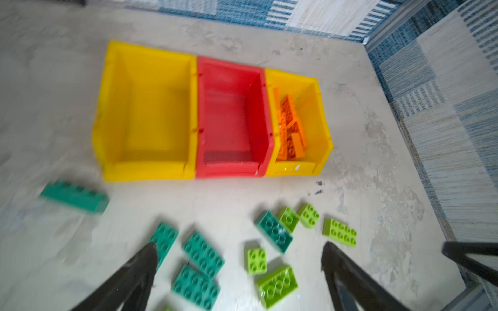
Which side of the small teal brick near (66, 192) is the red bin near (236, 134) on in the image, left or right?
right
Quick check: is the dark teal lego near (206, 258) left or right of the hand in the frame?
left
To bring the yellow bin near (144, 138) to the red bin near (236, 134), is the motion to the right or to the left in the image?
right
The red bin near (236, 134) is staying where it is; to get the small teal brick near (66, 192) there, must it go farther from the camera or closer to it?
farther
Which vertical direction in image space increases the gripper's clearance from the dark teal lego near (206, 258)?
up
